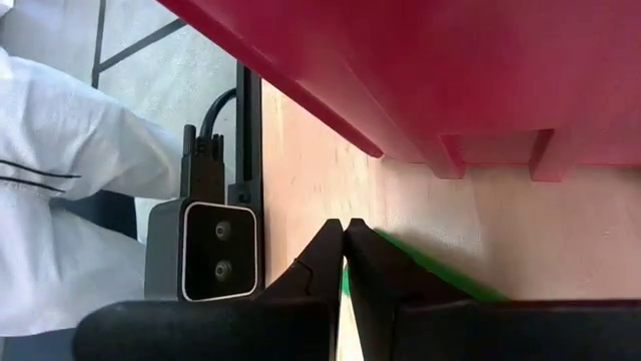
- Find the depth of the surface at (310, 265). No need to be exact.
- 3 in
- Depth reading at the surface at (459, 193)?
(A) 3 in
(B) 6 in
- (B)
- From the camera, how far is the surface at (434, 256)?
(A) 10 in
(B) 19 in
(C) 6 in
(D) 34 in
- (C)
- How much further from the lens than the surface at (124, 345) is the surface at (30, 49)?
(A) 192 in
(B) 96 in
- (B)
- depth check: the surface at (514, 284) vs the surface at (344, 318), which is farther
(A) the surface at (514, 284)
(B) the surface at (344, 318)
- (B)
